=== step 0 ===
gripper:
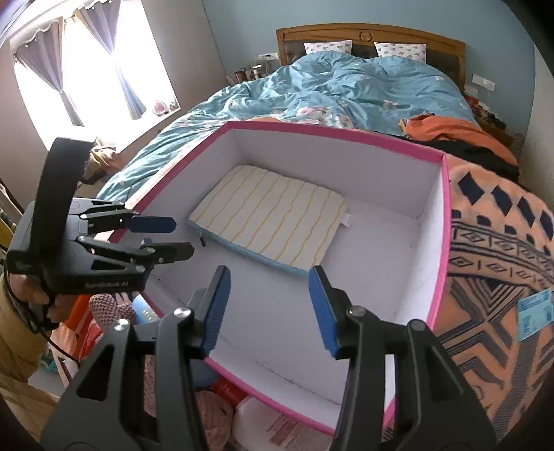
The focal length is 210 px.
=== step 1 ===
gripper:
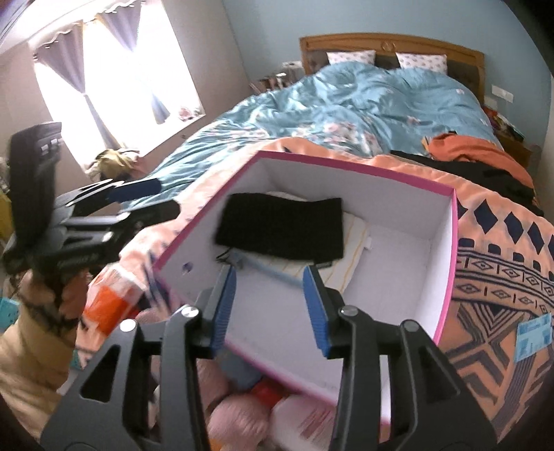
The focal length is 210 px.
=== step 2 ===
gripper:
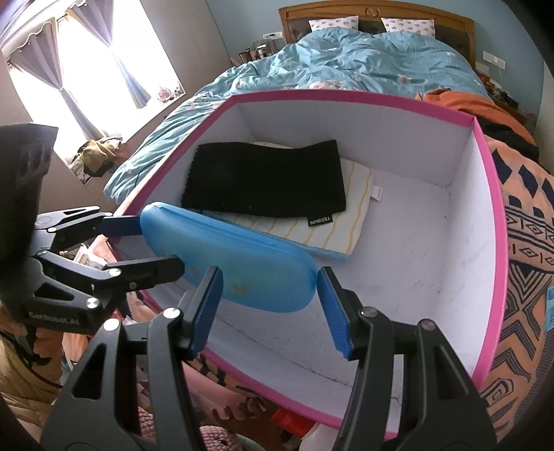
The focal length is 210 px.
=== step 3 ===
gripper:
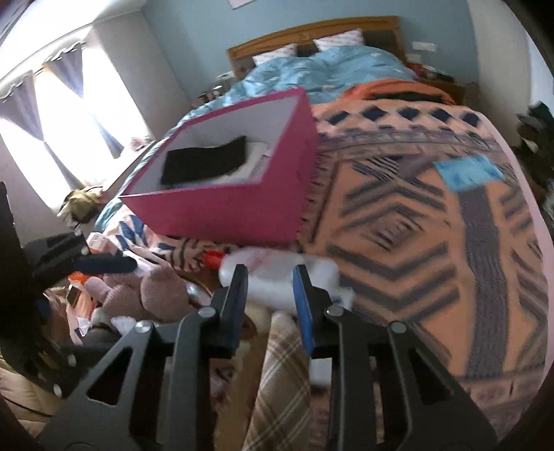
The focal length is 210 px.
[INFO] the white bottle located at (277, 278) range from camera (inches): 7.2
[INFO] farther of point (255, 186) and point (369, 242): point (369, 242)
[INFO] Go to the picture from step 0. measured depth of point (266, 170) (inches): 12.4
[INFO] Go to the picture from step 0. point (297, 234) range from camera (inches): 9.4
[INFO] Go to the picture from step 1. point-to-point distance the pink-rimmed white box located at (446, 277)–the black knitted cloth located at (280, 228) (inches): 8.6
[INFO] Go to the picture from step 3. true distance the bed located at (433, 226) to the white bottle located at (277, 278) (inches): 7.1
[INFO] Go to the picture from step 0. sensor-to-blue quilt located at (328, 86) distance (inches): 33.3
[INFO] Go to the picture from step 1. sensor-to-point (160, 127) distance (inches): 79.3
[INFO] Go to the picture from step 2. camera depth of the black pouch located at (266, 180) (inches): 9.2
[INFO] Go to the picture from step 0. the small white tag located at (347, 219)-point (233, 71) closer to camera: small white tag located at (347, 219)
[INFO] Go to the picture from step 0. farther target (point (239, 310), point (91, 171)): point (91, 171)
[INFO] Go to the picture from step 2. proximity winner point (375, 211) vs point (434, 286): point (434, 286)
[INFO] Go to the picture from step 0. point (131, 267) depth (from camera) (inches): 5.0
